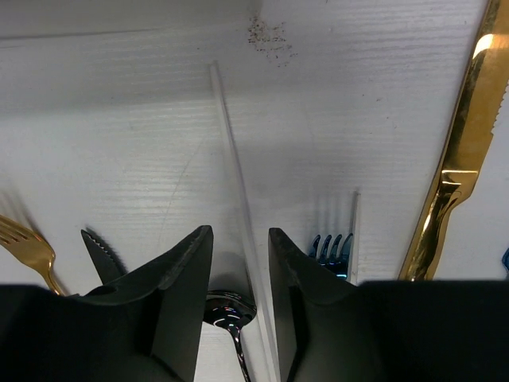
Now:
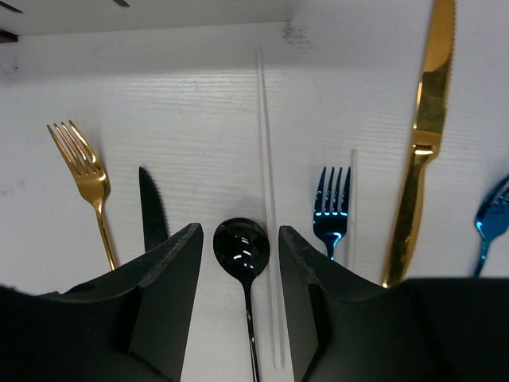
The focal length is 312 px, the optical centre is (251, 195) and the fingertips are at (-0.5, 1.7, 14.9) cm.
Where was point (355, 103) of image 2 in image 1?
[361, 133]
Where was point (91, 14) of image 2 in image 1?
out of view
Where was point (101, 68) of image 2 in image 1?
out of view
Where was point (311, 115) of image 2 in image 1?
[299, 153]
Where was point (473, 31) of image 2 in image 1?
out of view
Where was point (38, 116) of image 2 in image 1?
out of view
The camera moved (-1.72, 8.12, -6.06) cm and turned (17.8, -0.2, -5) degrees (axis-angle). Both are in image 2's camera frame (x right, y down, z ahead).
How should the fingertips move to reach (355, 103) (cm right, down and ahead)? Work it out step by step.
In image 1: (361, 133)
Lens distortion: small
Corrected for the turn = (361, 133) rotated by (-17.8, 0.2, 5) degrees = (362, 241)
Parallax in y = 241 − 103 = 138 px
Pixels from centre = 241 − 195 = 46 px
Depth = (focal length × move down − pixels from centre × move ahead) ÷ parallax = (312 × 8.12 − 46 × (-6.06)) ÷ 138 = (2533.44 − (-278.76)) ÷ 138 = 2812.2 ÷ 138 = 20.4 cm
Right of the camera = (x − centre x) × depth ÷ focal length = (355 − 251) × 20.4 ÷ 312 = 6.8 cm
Down from the camera = (y − centre y) × depth ÷ focal length = (103 − 195) × 20.4 ÷ 312 = -6.0 cm
From the fingertips = (right, down, depth) − fingertips = (6.8, -6.0, 20.4) − (-0.5, 1.7, 14.9) = (7.3, -7.7, 5.5) cm
Would the fingertips close on that exact spot? no
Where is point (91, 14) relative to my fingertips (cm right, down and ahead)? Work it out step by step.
In image 1: out of view, so can't triangulate
Estimated depth ≈ 17.3 cm
Right of the camera ≈ -9.0 cm
Down from the camera ≈ -10.2 cm
From the fingertips = (right, down, depth) − fingertips = (-9.0, -10.2, 17.3) − (-0.5, 1.7, 14.9) = (-8.5, -11.9, 2.4) cm
Would the fingertips close on that exact spot? no
